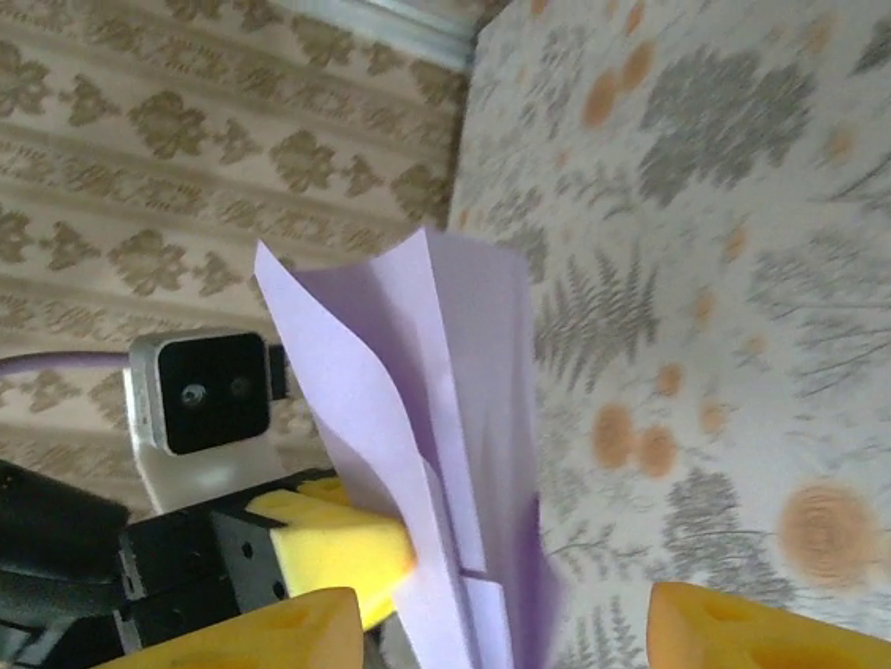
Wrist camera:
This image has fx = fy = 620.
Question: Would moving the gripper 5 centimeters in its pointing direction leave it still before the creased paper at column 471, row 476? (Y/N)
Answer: Y

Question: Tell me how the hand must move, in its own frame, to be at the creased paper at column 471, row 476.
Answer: left: 0.8 centimeters; down: 2.2 centimeters; forward: 6.9 centimeters

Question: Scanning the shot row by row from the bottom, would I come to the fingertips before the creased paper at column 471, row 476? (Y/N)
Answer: Y

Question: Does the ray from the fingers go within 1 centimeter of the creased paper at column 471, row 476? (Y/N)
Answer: N

